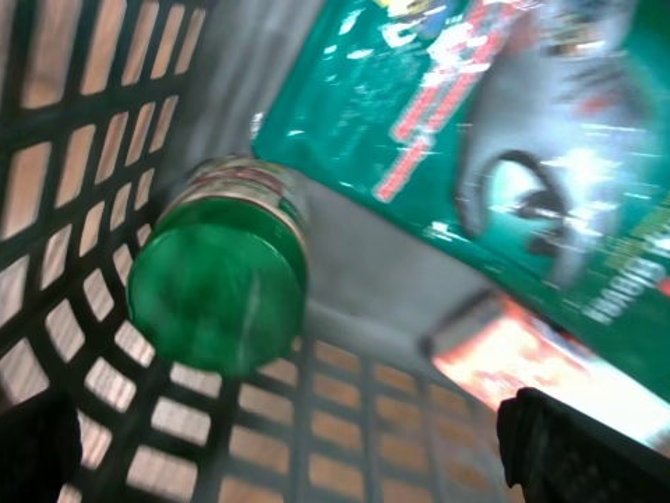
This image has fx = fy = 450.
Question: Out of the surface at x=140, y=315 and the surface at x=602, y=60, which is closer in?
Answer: surface at x=140, y=315

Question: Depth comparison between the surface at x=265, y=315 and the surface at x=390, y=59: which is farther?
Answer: surface at x=390, y=59

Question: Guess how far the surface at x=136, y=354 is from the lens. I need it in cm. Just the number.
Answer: 17.1

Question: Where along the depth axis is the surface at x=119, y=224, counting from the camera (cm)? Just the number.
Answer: 17.9

